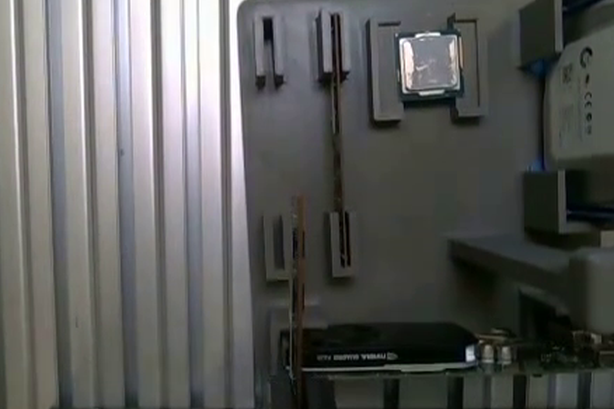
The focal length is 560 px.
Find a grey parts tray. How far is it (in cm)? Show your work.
Pixel: (431, 172)
Endpoints: (247, 187), (520, 175)
Apparent size = sqrt((520 - 247)^2 + (187 - 175)^2) = 273 px
Physical size: about 15.7 cm
Depth = focal length * physical size / apparent size = 560 * 15.7 / 273 = 32.2 cm
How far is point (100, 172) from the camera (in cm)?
32.1
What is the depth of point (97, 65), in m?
0.32
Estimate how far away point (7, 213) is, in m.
0.32
